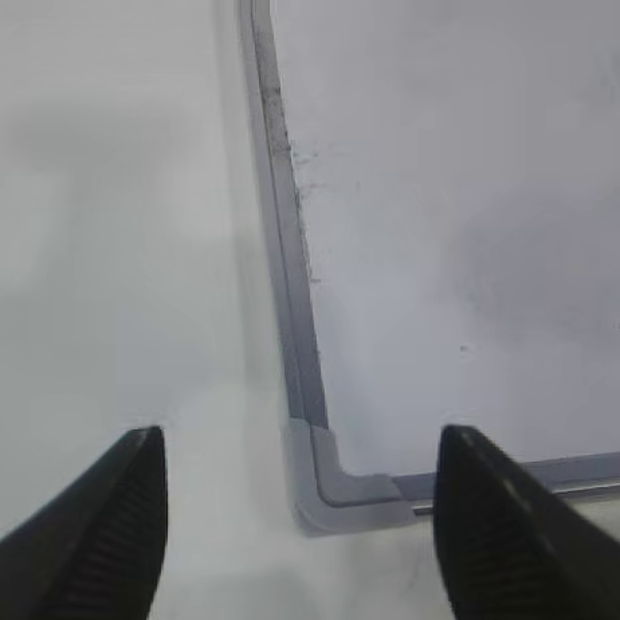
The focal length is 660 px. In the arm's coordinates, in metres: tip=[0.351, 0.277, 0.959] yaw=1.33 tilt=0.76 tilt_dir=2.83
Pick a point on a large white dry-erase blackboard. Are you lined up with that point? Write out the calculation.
Large white dry-erase blackboard: pixel (489, 269)
Where the gripper would land if lowered straight down: (270, 528)
Offset right in the image ≈ 0.103 m
Offset up in the image ≈ 0.119 m
Image right, in the arm's axes = (cos(yaw), sin(yaw)) = (cos(1.33), sin(1.33)) = (0.238, 0.971)
Image up, in the arm's axes = (-sin(yaw), cos(yaw)) = (-0.971, 0.238)
Move = offset right · image right + offset up · image up = 0.103 · (0.238, 0.971) + 0.119 · (-0.971, 0.238) = (-0.091, 0.128) m
Target = tip + move = (0.351, 0.277) + (-0.091, 0.128) = (0.260, 0.405) m
Length of the move = √((-0.091)² + 0.128²) = 0.157 m
Lined up (within 0.02 m)? 0.157 ≥ 0.02, so no
